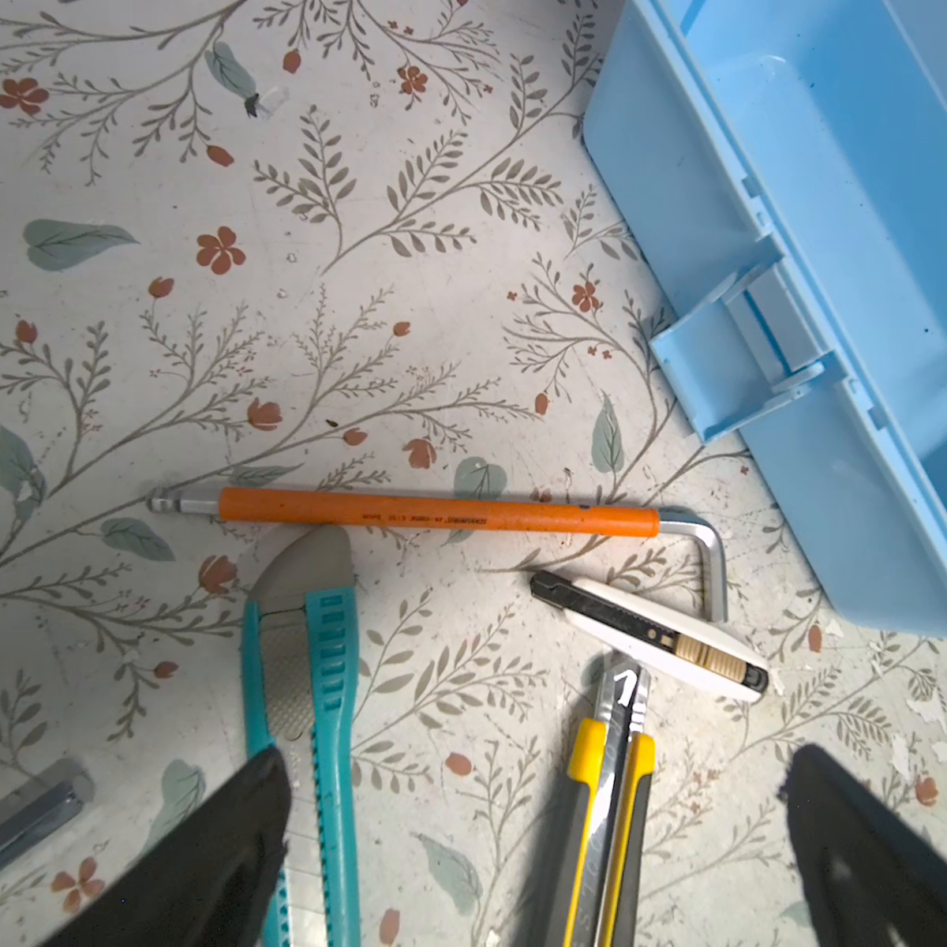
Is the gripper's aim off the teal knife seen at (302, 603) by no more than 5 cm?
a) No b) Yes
a) No
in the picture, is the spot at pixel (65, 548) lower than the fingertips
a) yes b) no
b) no
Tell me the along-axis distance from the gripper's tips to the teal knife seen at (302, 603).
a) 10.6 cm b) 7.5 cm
b) 7.5 cm
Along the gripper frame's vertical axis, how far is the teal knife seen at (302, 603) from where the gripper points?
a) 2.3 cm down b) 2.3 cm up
a) 2.3 cm down
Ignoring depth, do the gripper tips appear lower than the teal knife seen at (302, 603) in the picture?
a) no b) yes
b) yes
